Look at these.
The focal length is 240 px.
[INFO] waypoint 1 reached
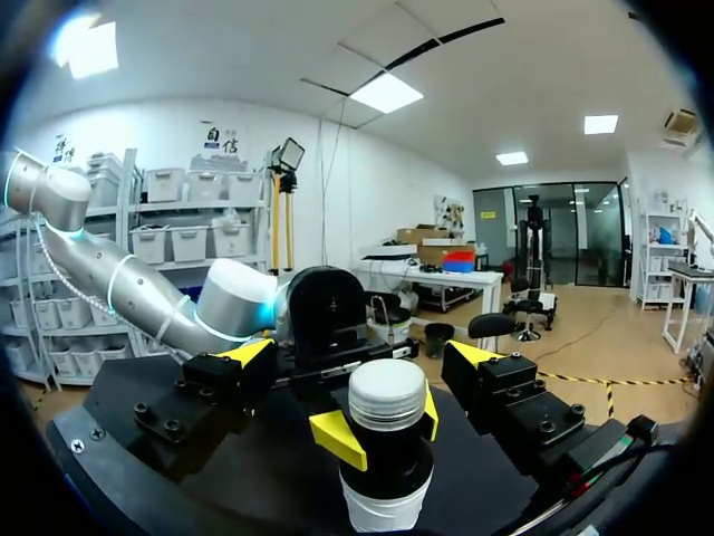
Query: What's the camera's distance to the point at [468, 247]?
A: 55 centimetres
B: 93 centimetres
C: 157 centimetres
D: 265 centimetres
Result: D
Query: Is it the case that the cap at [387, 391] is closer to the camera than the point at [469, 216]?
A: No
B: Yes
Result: B
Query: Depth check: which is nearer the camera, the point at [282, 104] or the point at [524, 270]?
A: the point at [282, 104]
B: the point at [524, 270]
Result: A
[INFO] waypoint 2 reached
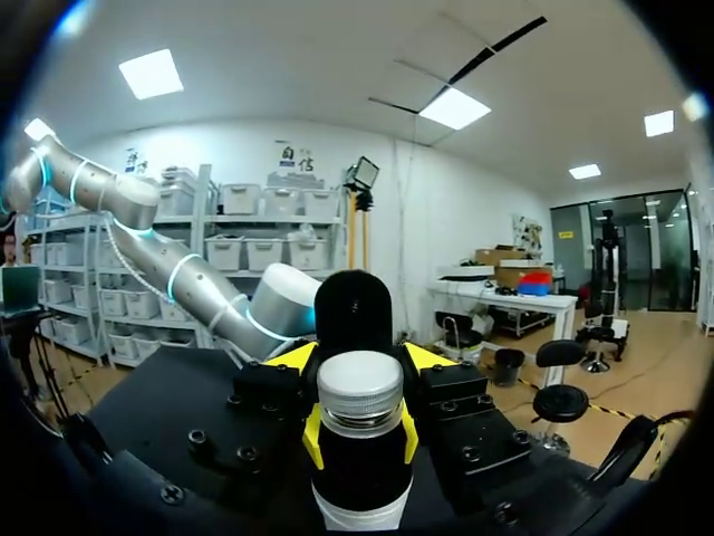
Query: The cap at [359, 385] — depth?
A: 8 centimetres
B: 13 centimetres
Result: A
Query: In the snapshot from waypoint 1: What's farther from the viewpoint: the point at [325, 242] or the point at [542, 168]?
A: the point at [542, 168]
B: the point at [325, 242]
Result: A
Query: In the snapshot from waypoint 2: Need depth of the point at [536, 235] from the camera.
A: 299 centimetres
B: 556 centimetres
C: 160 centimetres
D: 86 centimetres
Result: A
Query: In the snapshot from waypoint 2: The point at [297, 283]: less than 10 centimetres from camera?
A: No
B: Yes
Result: A
